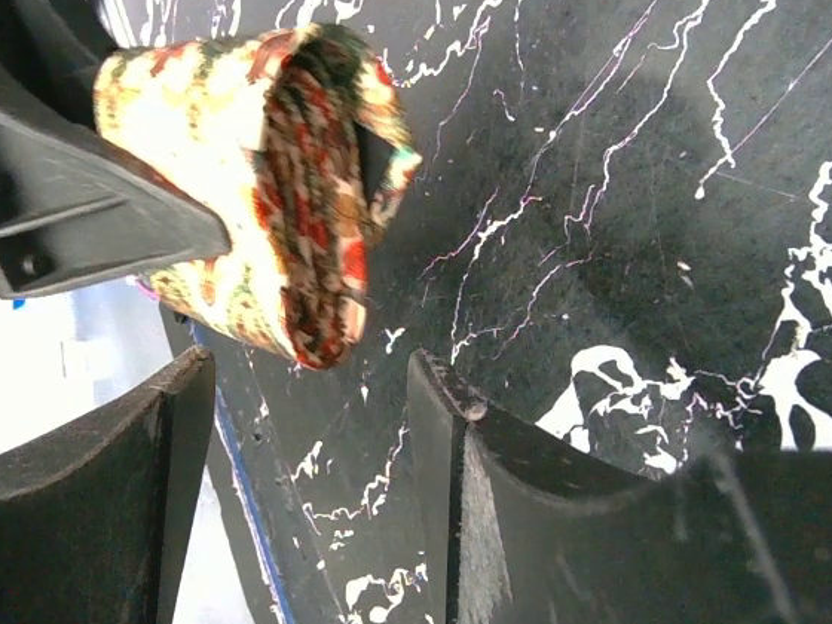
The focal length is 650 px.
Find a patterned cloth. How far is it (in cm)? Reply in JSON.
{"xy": [259, 118], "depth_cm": 15.3}
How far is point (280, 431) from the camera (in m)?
0.360
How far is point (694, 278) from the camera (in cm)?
15.4
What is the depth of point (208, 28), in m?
0.411
